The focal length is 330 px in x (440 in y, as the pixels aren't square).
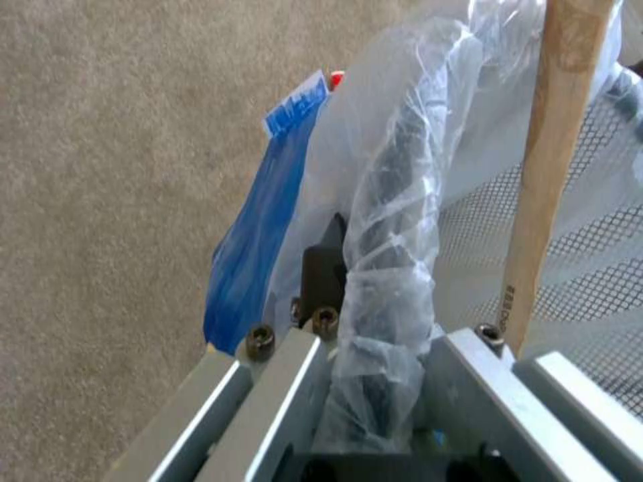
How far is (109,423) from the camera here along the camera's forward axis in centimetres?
33.1

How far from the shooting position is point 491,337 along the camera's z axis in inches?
3.70

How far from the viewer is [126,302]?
1.150 feet

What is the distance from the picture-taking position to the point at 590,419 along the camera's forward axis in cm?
6.7

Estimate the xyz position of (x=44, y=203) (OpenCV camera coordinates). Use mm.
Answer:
(-286, -32, 332)

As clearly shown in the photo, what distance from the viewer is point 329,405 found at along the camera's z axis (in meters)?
0.10

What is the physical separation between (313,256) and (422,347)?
4.7 cm

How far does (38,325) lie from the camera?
31.3 cm

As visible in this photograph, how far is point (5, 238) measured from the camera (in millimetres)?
312

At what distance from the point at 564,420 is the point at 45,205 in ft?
1.42

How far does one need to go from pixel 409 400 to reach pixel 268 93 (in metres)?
0.46

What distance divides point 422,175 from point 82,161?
39.3 cm

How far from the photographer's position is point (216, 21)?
476 millimetres

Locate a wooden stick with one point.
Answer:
(550,168)

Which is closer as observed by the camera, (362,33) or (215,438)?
(215,438)

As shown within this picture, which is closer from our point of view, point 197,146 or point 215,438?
point 215,438

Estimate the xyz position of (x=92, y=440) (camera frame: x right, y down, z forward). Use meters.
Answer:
(-0.230, 0.149, 0.323)

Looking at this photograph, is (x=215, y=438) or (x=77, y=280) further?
(x=77, y=280)
